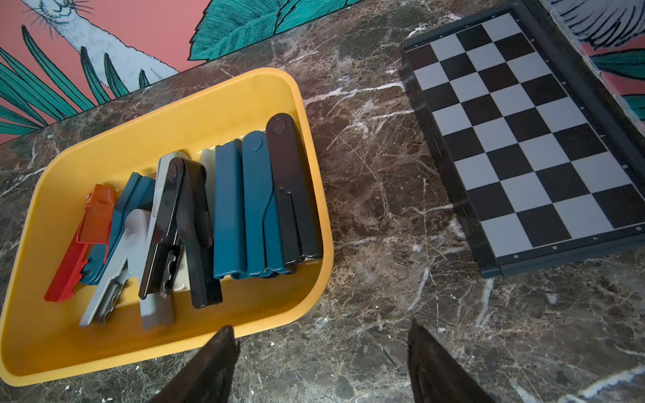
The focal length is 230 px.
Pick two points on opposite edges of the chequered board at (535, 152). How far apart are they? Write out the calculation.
True span ≈ 22.2 cm
Edge pixels: (479, 24), (574, 239)
Span in the image = √((574 - 479)² + (239 - 24)²) = 235 px
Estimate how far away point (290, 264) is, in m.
0.20
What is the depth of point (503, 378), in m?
0.18
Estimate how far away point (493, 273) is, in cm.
20.2
